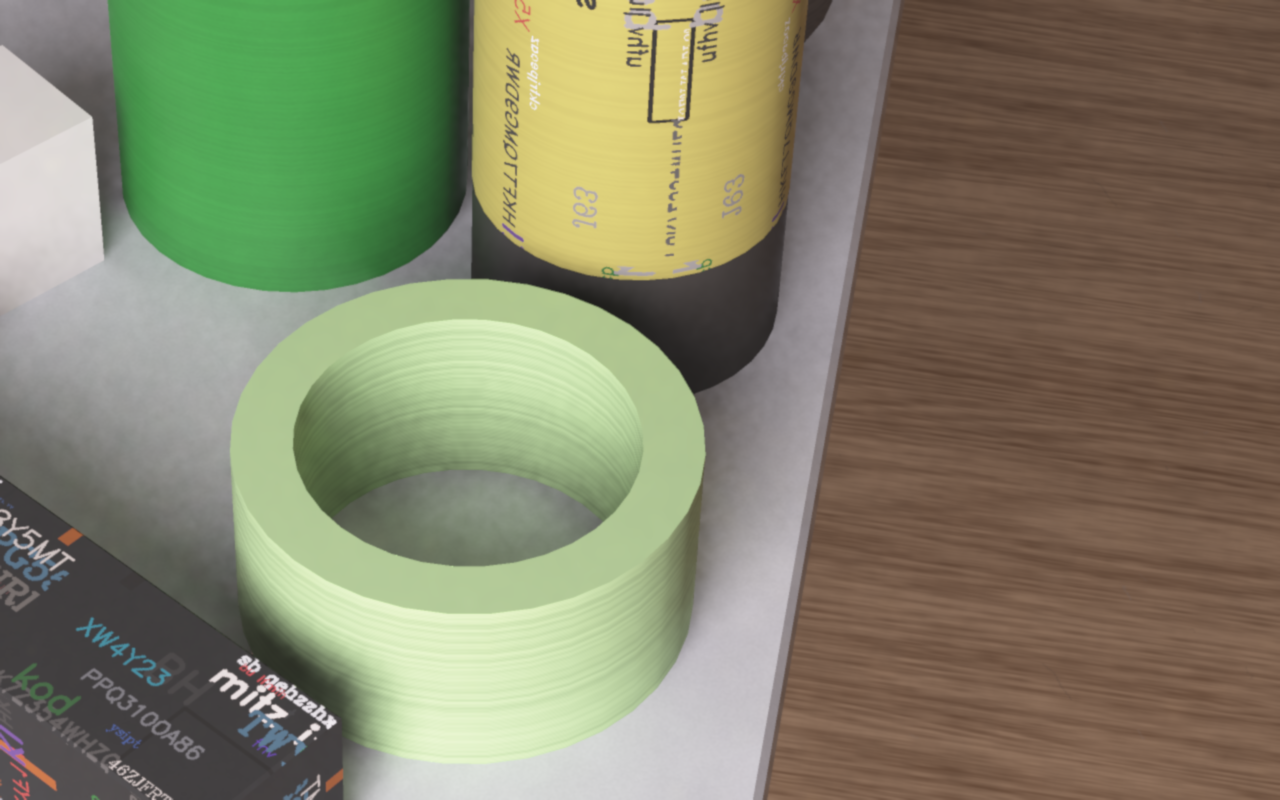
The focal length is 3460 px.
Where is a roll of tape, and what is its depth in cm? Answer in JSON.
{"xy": [468, 410], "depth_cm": 79.8}
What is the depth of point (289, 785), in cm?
70.2
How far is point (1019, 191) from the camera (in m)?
1.825
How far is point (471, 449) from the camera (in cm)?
80.7
